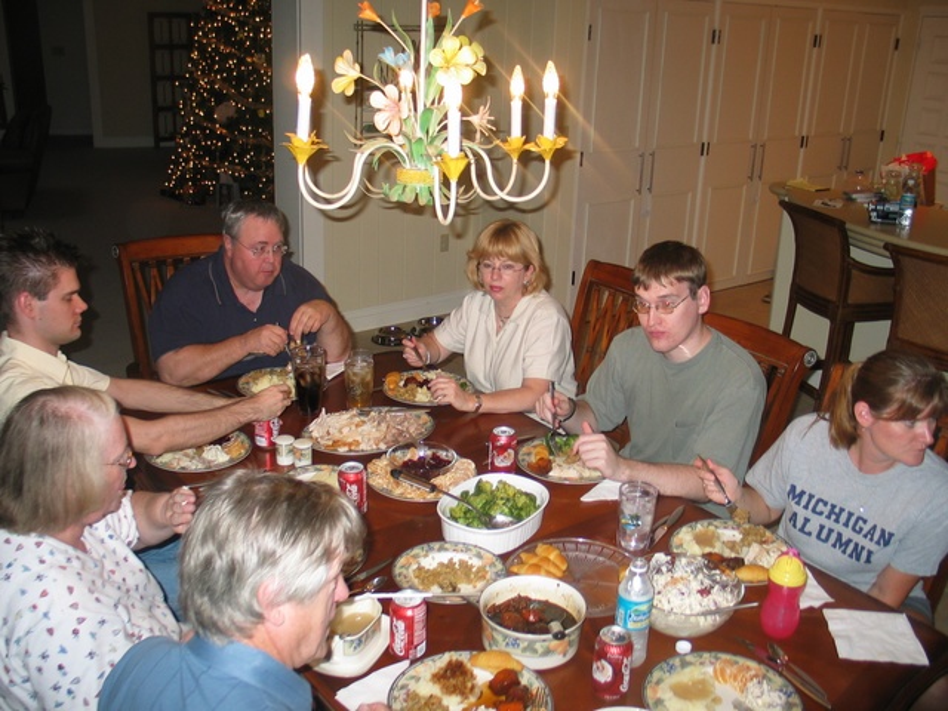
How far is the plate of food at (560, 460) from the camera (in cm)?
214.6
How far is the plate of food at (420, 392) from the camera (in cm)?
259.4
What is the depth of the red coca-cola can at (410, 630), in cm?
146.4
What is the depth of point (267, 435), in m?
2.230
